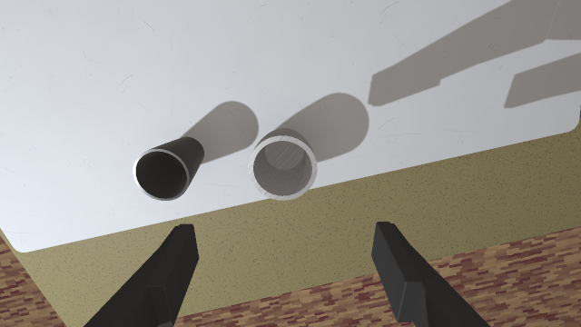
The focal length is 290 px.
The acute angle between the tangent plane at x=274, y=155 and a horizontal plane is 0°.
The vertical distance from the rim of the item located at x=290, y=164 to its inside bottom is 5.0 cm.
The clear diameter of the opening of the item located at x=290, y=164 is 4.8 cm.
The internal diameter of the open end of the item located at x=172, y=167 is 4.1 cm.
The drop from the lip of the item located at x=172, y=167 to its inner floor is 5.7 cm.
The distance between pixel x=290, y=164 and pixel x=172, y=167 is 11.5 cm.
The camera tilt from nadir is 19°.
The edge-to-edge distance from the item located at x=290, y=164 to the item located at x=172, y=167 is 4.7 cm.
